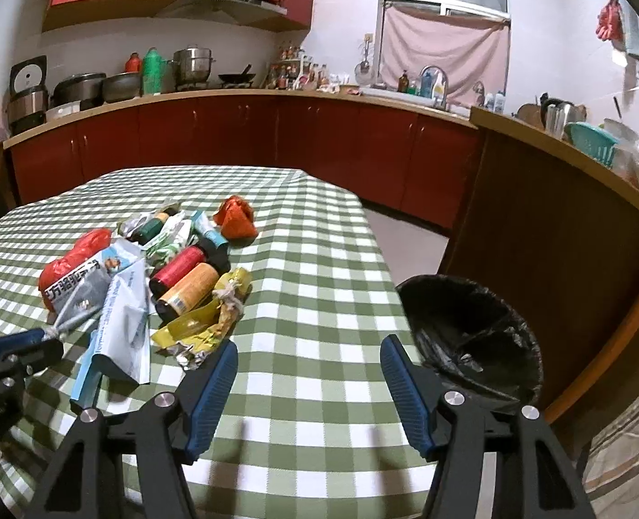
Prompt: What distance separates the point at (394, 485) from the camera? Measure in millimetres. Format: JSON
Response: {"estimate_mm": 101}

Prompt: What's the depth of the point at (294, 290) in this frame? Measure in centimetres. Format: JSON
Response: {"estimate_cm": 21.7}

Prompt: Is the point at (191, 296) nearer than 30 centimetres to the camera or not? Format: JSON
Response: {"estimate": true}

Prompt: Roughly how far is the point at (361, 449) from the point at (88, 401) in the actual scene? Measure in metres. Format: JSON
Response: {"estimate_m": 0.164}

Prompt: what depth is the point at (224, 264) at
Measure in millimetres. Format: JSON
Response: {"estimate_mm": 228}

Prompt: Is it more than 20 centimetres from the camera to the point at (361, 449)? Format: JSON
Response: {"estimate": false}

